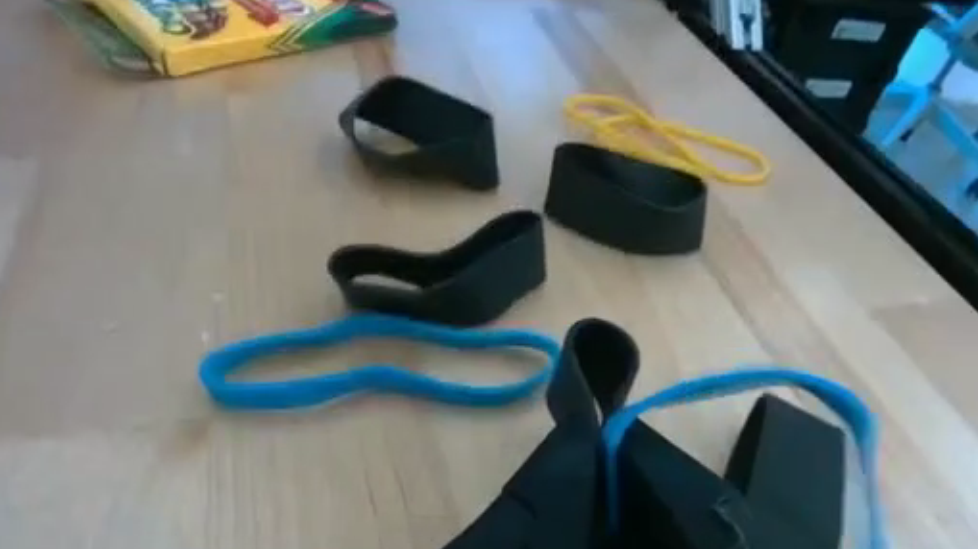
To aim the arm at the small yellow card box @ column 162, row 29, jog it 5.7 inches left and 3.3 inches up.
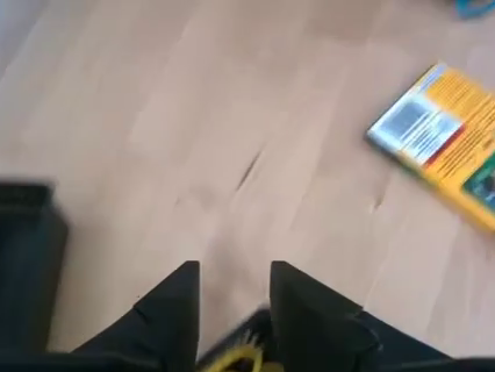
To aim the arm at the yellow card box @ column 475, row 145, jog it 6.5 inches right and 0.6 inches up.
